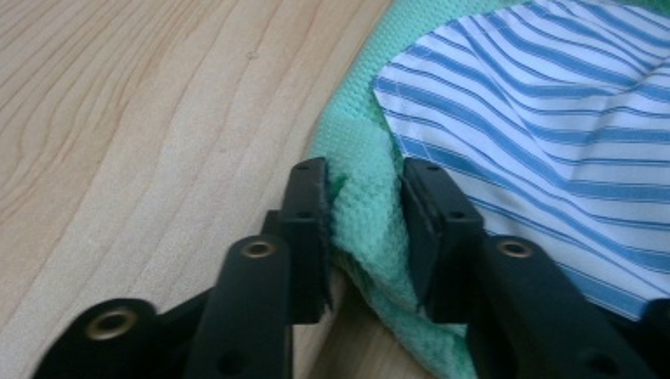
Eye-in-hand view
> Give a pixel on a striped cloth, and its distance along the optical axis in centimetres.
column 562, row 137, 12 cm
> Where along the depth axis is the surface at column 156, row 316, counting from the camera? No need to be exact.
6 cm
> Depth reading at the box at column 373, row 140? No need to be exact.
no box in this image
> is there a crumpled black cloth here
no
